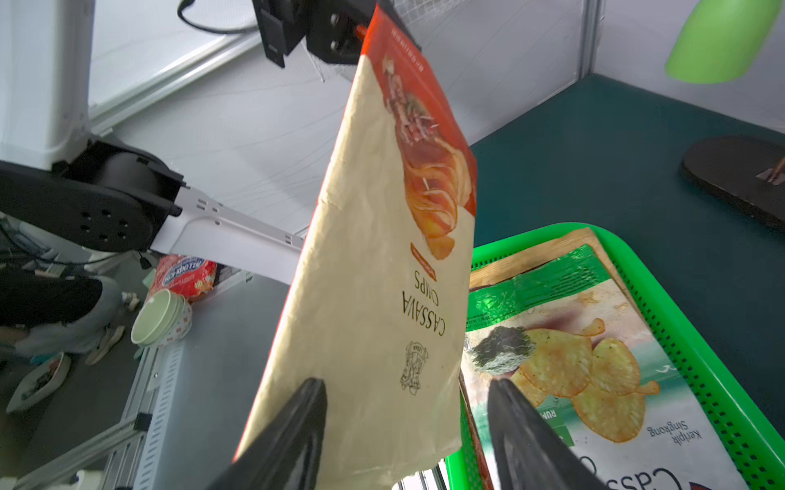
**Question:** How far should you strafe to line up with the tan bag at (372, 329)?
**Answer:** 1.3 centimeters to the left

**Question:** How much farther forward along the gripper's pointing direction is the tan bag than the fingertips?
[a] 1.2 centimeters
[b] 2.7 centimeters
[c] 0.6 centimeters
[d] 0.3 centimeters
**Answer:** [b] 2.7 centimeters

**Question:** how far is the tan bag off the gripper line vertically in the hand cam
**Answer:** 0.3 centimeters up

